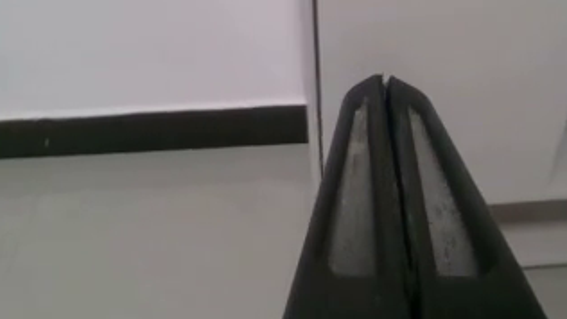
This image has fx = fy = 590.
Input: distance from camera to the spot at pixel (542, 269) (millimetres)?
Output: Close to 651 millimetres.
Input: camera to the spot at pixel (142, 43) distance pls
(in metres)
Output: It's 0.703 metres away.
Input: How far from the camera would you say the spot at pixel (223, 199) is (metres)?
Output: It's 0.735 metres away.
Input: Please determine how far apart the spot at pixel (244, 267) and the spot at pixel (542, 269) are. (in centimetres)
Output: Close to 34.1 centimetres.
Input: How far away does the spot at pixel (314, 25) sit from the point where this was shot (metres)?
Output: The spot at pixel (314, 25) sits about 0.423 metres away.
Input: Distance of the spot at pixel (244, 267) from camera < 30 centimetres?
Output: No
